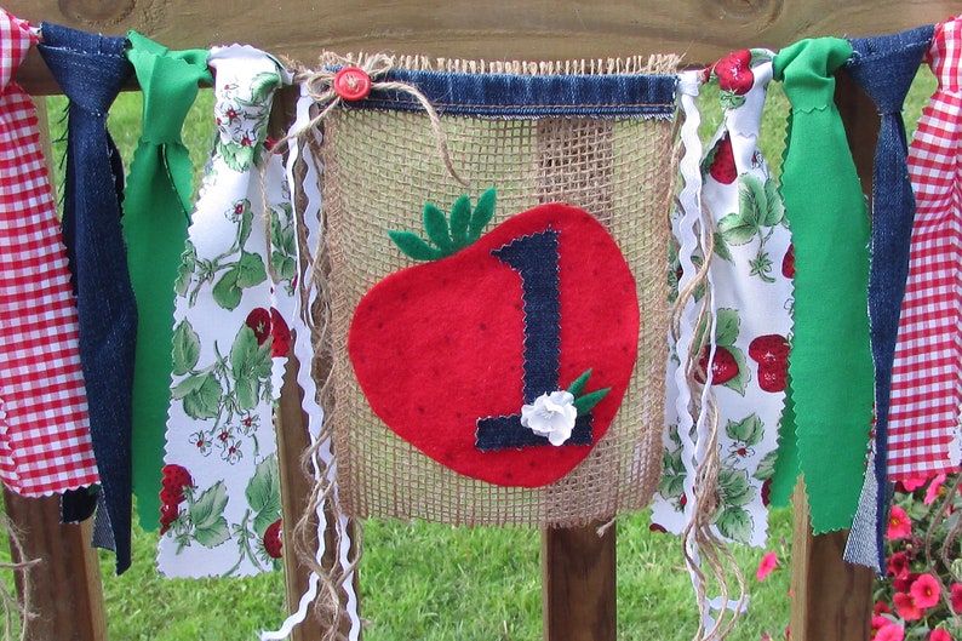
What's the distance from my viewpoint to the knotted fabric tie at (97, 261) (cm)? Digits only.
89.8
What's the depth to the green fabric strip at (156, 242) (cm)? Digits only.
93.0
Kindly provide the distance between the knotted fabric tie at (97, 261) and the green fabric strip at (156, 242). [cm] Digits only.
4.3
Depth to the strawberry print fabric strip at (230, 341), please. [cm] Digits only.
95.4
Camera distance of the spot at pixel (855, 336) (cm)? Digits only.
95.7
Give me the range from the camera to the denim waistband trim. [cm] Digits only.
91.4
What distance is the red felt strawberry at (498, 338) from the camera at (cm)? Digits only.
93.7
Under 66 centimetres from the camera, the spot at pixel (132, 249)?
no
